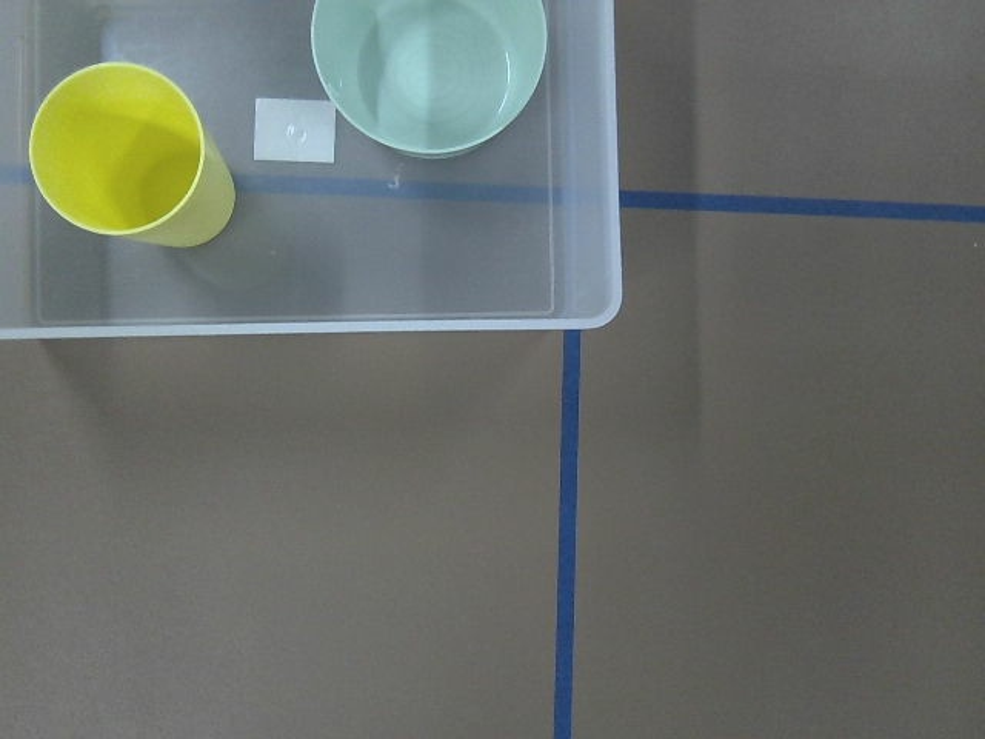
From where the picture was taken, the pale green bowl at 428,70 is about 0.407 metres away.
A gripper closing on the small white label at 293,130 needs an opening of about 0.045 metres.
